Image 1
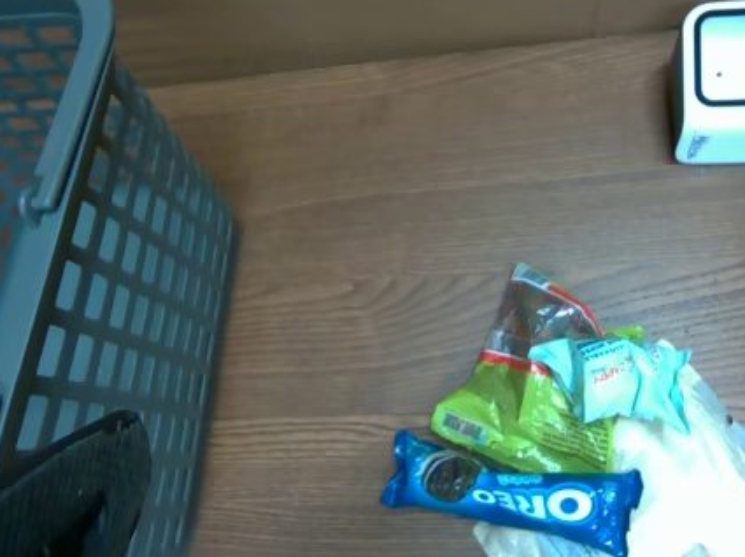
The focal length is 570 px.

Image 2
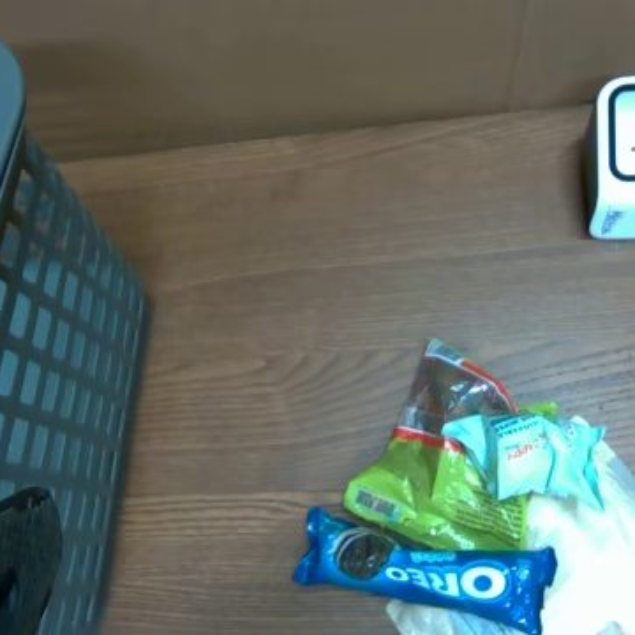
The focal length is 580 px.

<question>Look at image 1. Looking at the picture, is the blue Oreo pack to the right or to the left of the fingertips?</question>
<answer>right</answer>
